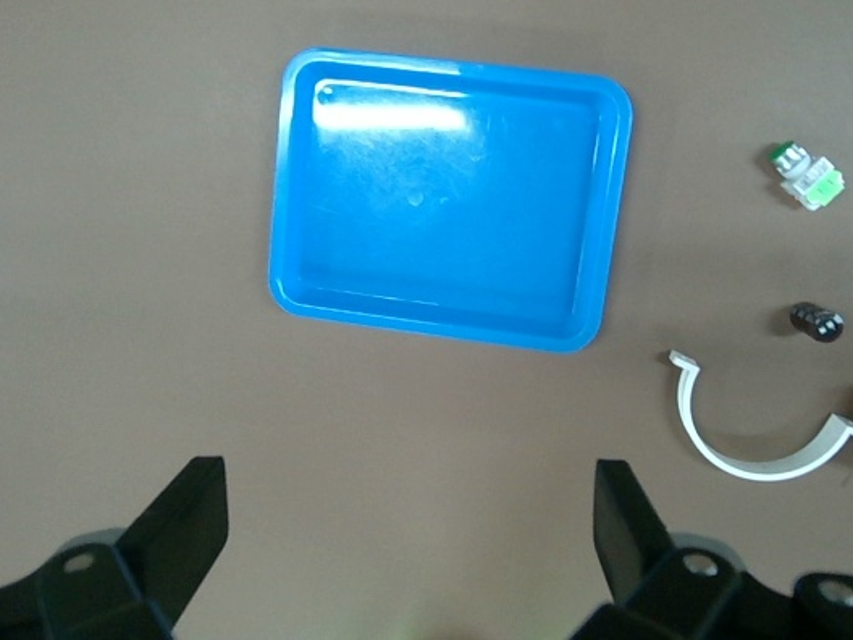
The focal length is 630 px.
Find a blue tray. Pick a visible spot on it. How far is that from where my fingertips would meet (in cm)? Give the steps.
Where the fingertips would meet: pixel (410, 495), depth ≈ 16.4 cm
Blue tray: pixel (448, 325), depth ≈ 62.2 cm
Ahead = object depth − fingertip depth = 62.2 − 16.4 = 45.8 cm
Right of the fingertips ≈ 0.9 cm
Down from the fingertips ≈ 0.4 cm
Distance = √(ahead² + right² + down²) = √(45.8² + 0.9² + 0.4²) = 45.8 cm
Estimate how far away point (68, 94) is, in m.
0.655
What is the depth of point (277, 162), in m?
0.615
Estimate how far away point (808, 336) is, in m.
0.615
